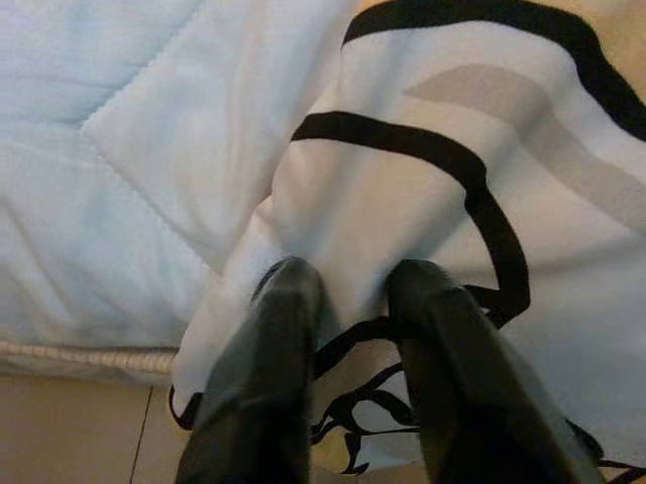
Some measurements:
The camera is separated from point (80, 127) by 125 mm.
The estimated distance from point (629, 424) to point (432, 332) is 78 mm.
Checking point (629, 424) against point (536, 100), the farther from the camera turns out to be point (629, 424).
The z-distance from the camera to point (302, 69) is 104 mm.
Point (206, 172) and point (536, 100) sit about 84 mm from each other.
